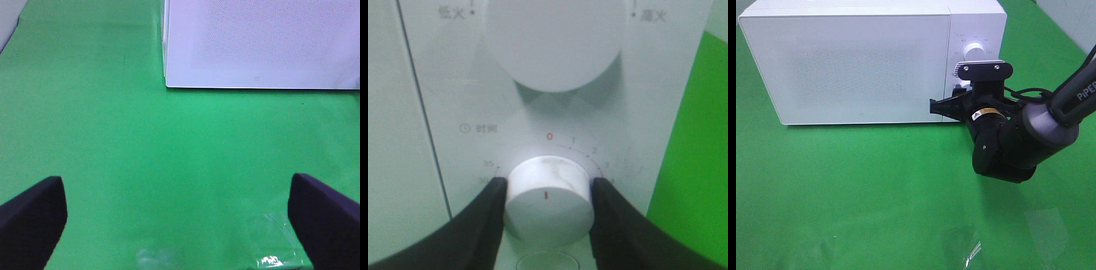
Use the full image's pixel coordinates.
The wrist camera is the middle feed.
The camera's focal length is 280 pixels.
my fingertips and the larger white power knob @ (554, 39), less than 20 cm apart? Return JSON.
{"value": true}
